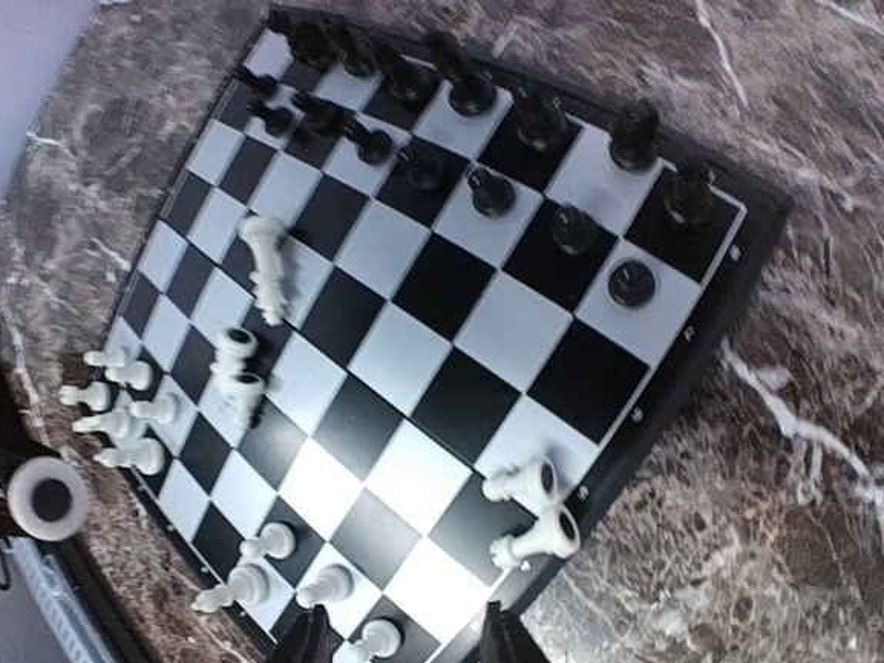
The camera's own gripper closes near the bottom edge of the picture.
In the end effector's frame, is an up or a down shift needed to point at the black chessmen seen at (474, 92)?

up

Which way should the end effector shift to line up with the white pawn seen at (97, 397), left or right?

left

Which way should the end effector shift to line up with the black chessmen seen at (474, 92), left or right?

right

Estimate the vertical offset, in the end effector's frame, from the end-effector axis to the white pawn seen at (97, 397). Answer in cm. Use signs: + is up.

-4.9

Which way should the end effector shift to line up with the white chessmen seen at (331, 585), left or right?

left

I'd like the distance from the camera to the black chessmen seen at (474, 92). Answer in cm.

17.7

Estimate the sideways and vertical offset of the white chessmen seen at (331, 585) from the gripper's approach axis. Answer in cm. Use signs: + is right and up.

(-3.0, -7.7)

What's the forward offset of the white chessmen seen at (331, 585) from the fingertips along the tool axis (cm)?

7.9

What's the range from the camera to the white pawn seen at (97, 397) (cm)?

27.9

